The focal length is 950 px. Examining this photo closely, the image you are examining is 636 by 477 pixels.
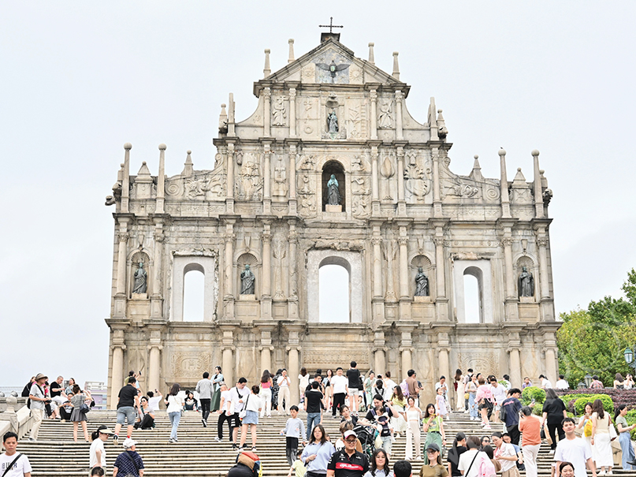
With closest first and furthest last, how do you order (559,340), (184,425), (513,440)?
(513,440) → (184,425) → (559,340)

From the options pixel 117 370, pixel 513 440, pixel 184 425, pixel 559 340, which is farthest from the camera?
pixel 559 340

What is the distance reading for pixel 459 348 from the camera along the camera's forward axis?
37.5 meters

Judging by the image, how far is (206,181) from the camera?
39227mm

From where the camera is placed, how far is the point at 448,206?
39394 millimetres

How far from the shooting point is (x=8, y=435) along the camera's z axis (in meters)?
14.3

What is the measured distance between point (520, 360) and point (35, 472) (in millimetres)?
23228

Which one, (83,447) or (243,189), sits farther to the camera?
(243,189)

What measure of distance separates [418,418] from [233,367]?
1777 cm

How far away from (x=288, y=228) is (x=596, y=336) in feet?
82.4

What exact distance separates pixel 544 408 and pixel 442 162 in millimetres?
21954

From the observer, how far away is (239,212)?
127 ft

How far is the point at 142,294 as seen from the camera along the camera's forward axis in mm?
37403

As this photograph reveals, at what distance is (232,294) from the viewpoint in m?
37.3

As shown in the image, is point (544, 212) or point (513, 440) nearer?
point (513, 440)

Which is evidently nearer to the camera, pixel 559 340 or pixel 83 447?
pixel 83 447

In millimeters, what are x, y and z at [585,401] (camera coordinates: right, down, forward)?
(6567, 4010, 23180)

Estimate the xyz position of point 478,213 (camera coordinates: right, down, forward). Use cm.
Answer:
(669, -105, 3929)

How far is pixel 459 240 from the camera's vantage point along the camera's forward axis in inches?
1534

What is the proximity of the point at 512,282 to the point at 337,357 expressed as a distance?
7.70 metres

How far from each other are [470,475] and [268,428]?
483 inches

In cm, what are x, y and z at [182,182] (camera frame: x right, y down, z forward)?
(-561, -231, 3914)

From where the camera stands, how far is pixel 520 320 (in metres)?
37.7
